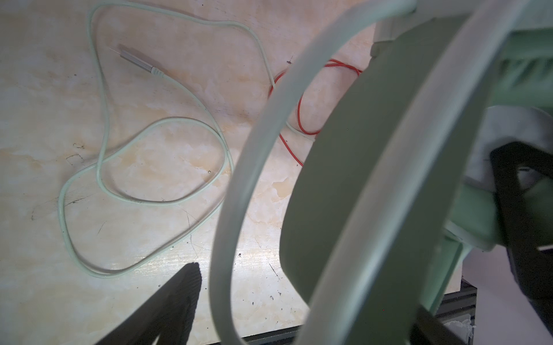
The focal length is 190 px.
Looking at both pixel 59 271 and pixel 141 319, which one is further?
pixel 59 271

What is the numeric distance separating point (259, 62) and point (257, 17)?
0.064 meters

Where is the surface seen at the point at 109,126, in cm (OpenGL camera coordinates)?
(-20.2, 4.2, -22.9)

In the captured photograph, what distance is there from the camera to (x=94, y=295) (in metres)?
0.227

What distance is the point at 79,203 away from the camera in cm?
22.0

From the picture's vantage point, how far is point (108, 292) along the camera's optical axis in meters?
0.231

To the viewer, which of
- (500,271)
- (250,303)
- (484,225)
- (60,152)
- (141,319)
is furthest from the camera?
(500,271)

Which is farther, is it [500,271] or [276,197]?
[500,271]

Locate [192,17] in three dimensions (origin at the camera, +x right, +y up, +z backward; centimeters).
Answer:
(-11.8, 18.6, -26.1)

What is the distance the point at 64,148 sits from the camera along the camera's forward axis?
0.703 ft

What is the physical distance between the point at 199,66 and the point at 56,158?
0.618 feet

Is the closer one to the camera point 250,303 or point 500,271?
point 250,303

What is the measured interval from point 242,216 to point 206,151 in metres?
0.226

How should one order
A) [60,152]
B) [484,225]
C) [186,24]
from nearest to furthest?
[484,225], [60,152], [186,24]

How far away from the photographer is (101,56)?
0.738 ft

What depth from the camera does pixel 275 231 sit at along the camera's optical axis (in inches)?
12.30

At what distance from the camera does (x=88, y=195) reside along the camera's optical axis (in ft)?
0.731

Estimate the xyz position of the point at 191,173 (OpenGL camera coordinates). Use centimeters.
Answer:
(-11.9, -1.2, -26.4)

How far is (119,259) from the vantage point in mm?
235

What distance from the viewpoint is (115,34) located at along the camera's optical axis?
229mm

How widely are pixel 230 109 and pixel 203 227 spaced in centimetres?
16.3

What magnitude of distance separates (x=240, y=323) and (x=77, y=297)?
0.666 feet

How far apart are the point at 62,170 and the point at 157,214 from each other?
0.106 metres
